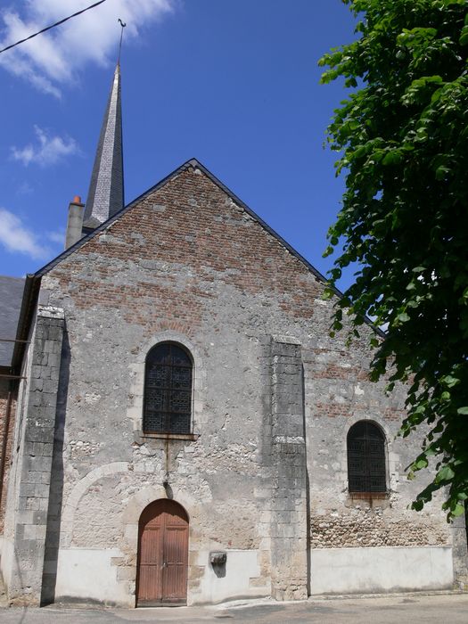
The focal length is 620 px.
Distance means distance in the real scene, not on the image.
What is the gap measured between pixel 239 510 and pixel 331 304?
4665 mm

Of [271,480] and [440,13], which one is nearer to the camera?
[440,13]

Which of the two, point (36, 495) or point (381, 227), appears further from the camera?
point (36, 495)

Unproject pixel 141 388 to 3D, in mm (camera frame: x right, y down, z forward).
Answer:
(-1668, 1371, 11211)

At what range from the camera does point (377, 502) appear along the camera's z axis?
12.3 metres

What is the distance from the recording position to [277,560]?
11031mm

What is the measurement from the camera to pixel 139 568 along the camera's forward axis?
1049 cm

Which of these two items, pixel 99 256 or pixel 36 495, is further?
pixel 99 256

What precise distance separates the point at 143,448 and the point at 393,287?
244 inches

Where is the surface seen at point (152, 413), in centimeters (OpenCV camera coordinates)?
(-147, 183, 1130)

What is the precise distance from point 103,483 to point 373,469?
17.7 ft

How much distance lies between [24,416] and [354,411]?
6.33 meters

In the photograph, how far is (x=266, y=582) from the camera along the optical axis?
435 inches

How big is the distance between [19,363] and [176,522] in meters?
6.03

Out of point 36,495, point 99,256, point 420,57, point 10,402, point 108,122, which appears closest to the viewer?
point 420,57

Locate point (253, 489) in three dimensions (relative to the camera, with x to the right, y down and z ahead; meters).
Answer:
(0.36, 3.26, 11.41)

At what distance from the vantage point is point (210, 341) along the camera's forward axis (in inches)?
471

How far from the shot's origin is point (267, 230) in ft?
43.3

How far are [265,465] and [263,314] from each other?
296cm

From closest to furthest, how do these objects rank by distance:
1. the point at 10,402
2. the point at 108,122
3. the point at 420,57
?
the point at 420,57 → the point at 10,402 → the point at 108,122

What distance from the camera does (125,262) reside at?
11852 millimetres

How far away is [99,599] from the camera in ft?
33.1

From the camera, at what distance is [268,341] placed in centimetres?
1232
